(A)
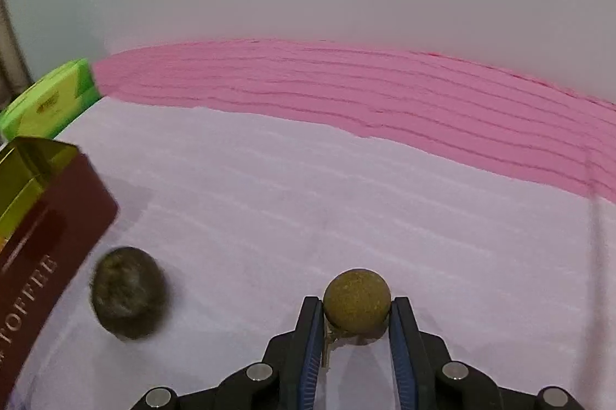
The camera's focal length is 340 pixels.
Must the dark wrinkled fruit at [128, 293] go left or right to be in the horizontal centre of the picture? Right.
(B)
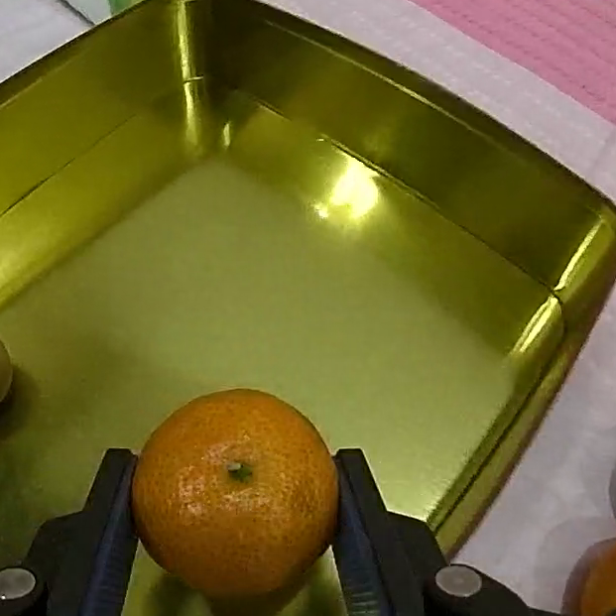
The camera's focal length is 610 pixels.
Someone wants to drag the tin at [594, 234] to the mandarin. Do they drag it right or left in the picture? Left.
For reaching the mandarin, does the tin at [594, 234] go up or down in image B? Down.
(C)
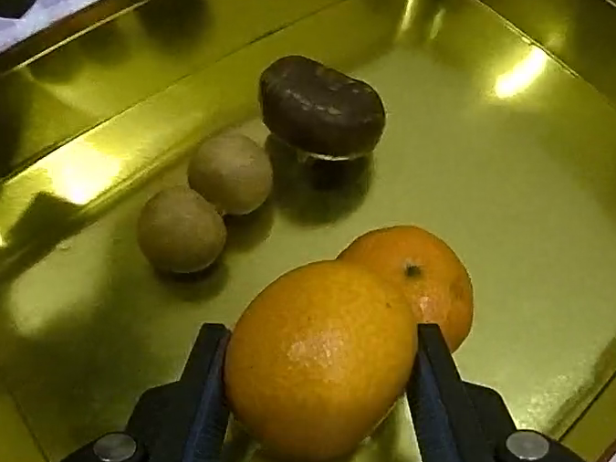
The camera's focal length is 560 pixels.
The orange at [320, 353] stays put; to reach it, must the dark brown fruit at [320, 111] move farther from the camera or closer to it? Closer.
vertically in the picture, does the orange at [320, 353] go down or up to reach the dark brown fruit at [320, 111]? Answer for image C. Up.
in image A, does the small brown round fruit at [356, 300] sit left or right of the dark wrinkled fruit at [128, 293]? Right.
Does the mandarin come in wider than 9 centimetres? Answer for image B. No.
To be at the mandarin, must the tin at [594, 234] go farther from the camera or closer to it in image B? Closer.
